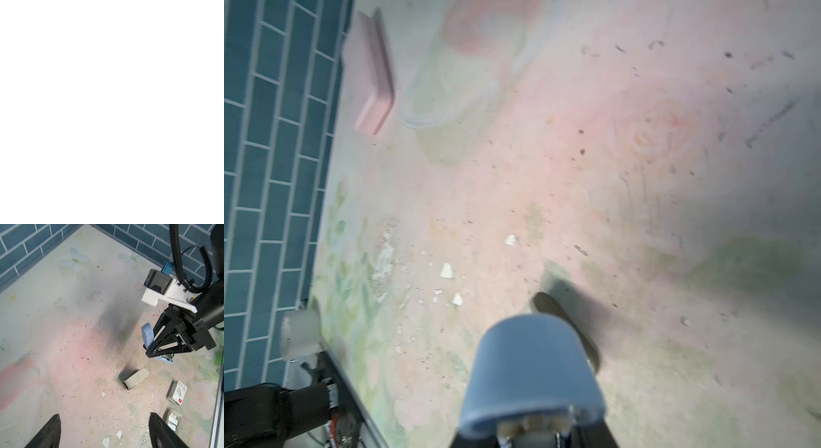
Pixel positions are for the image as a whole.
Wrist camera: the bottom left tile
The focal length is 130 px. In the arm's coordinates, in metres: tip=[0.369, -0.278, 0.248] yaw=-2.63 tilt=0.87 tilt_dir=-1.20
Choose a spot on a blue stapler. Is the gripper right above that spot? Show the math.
Blue stapler: pixel (148, 334)
Going straight down, the gripper lands at: (87, 407)
Offset right in the image ≈ 0.099 m
Offset up in the image ≈ 0.117 m
Image right, in the arm's axes = (cos(yaw), sin(yaw)) = (cos(-2.63), sin(-2.63)) = (-0.872, -0.490)
Image up, in the arm's axes = (-sin(yaw), cos(yaw)) = (0.490, -0.872)
Move = offset right · image right + offset up · image up = 0.099 · (-0.872, -0.490) + 0.117 · (0.490, -0.872) = (-0.029, -0.151) m
New position = tip + move = (0.369, -0.278) + (-0.029, -0.151) = (0.340, -0.429) m
Length of the move = √((-0.029)² + (-0.151)²) = 0.154 m
Lined up (within 0.02 m)? 0.154 ≥ 0.02, so no
